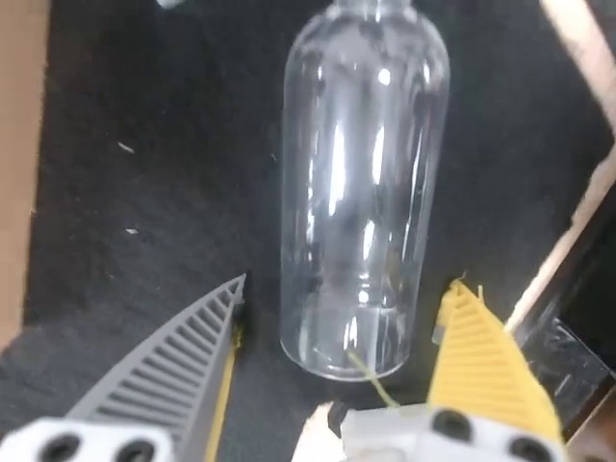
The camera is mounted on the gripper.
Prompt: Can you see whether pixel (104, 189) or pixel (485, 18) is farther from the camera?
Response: My answer is pixel (104, 189).

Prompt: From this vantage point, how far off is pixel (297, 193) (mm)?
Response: Maybe 145 mm.

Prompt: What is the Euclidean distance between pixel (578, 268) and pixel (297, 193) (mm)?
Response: Just about 108 mm.

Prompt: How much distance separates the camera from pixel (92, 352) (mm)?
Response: Maybe 174 mm.

